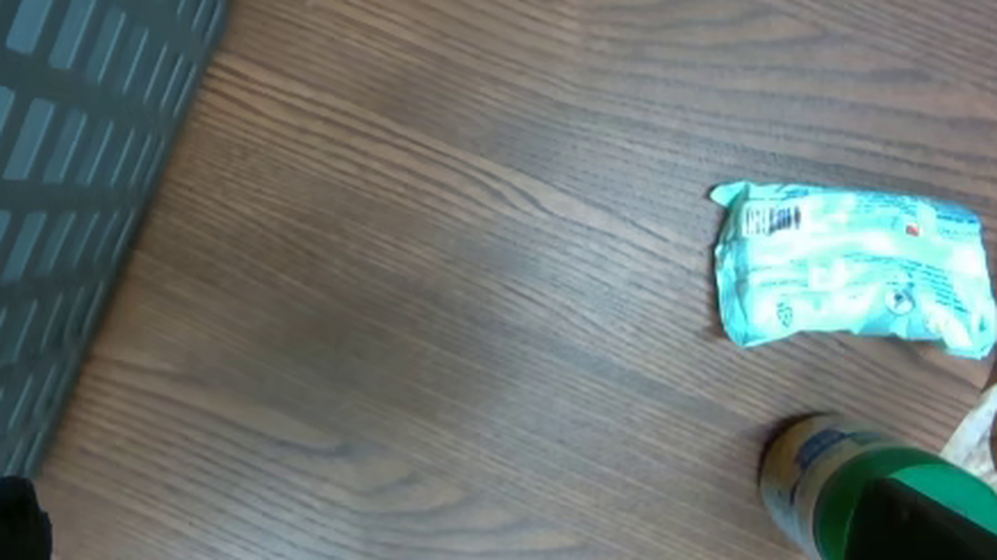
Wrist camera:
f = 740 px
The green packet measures 6.6 centimetres across.
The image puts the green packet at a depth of 33.7 centimetres.
